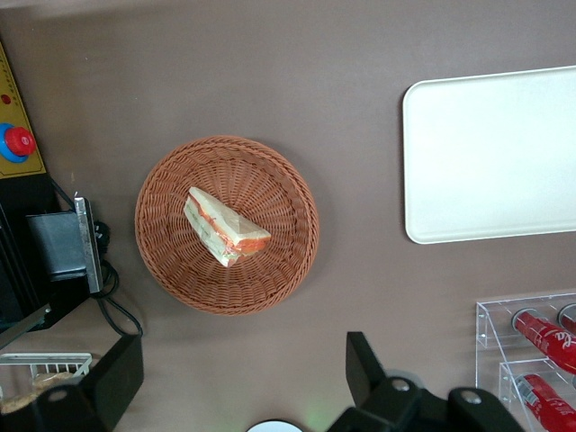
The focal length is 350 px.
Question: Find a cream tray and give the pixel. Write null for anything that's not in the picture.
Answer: (495,152)

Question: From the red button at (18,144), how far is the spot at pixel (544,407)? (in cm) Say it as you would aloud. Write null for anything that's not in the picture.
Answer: eighty-seven centimetres

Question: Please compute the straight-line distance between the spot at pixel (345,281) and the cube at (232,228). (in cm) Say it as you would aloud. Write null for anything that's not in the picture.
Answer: null

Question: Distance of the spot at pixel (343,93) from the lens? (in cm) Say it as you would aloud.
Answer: fifty-five centimetres

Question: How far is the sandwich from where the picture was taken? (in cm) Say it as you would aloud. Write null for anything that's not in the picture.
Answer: forty-nine centimetres

